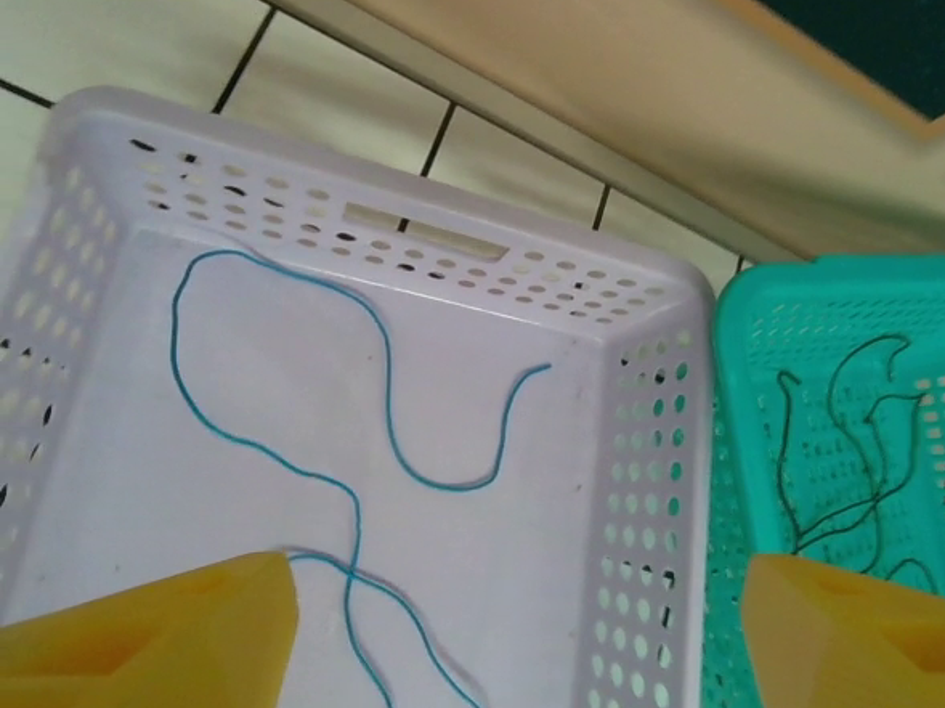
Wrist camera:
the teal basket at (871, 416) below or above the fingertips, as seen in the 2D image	above
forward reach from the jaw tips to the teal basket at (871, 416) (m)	0.280
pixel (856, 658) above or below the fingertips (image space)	below
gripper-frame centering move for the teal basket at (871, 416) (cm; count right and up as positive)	[23.1, -14.7]
